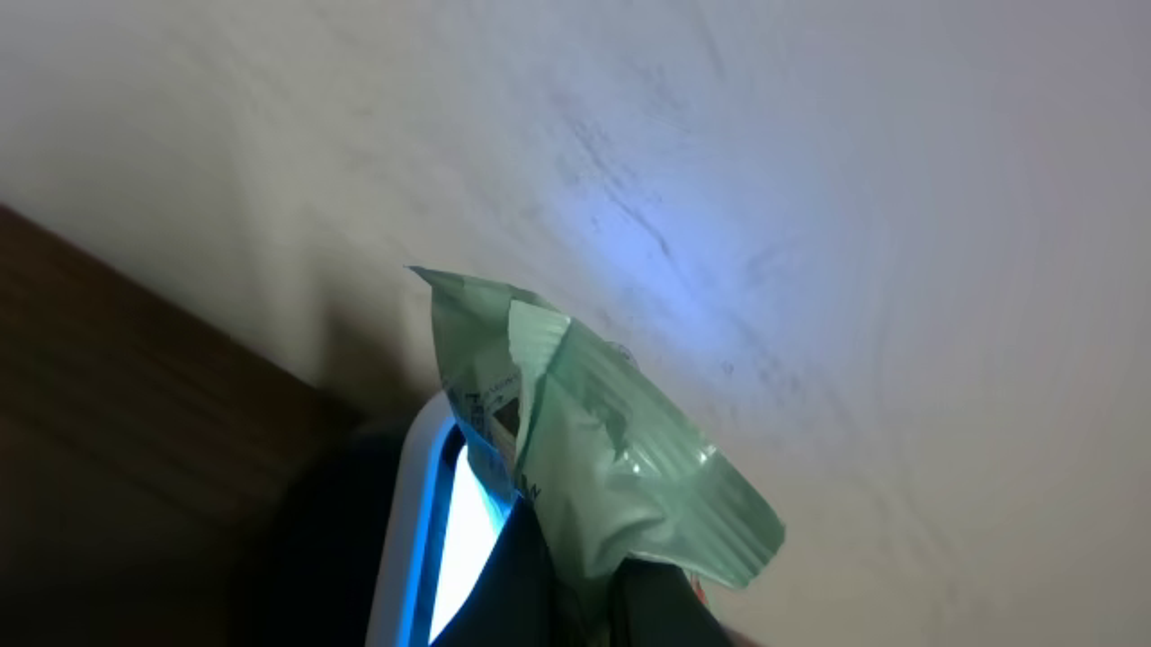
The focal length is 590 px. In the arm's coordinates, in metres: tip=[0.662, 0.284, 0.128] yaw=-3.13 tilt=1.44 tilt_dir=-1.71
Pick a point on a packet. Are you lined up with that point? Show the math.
Packet: pixel (633, 487)
Where the gripper would land, going straight down: (569, 534)
Gap right in the picture: about -0.010 m (measured in the arm's xy plane; from this camera angle, the point appears right of the landing spot)
Gap up in the picture: about -0.007 m (measured in the arm's xy plane; from this camera angle, the point appears above the landing spot)
Picture right, in the arm's axes = (cos(yaw), sin(yaw)) = (cos(-3.13), sin(-3.13)) = (-1.000, -0.012)
Picture up, in the arm's axes = (-sin(yaw), cos(yaw)) = (0.012, -1.000)
Move = gap right * picture right + gap up * picture up = -0.010 * (-1.000, -0.012) + (-0.007) * (0.012, -1.000) = (0.010, 0.007) m
New position = tip + move = (0.662, 0.284) + (0.010, 0.007) = (0.672, 0.291) m
Length of the move = sqrt(0.010^2 + 0.007^2) = 0.012 m
Lined up (within 0.02 m)? 0.012 < 0.02, so yes
